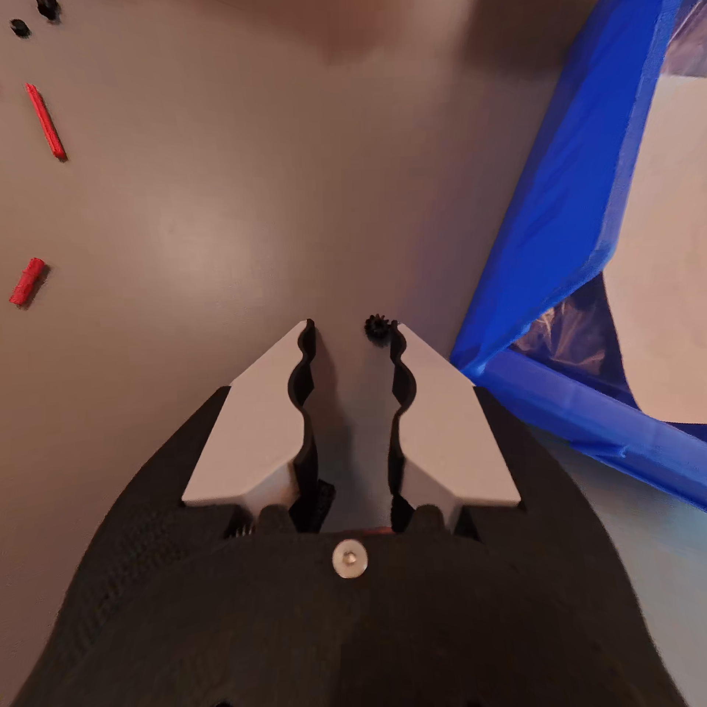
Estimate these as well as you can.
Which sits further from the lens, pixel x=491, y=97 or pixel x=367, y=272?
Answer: pixel x=491, y=97
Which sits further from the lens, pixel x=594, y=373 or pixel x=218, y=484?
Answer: pixel x=594, y=373
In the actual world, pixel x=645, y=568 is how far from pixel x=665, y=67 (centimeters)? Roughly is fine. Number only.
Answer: 25
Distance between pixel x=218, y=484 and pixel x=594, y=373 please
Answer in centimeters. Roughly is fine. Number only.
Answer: 15
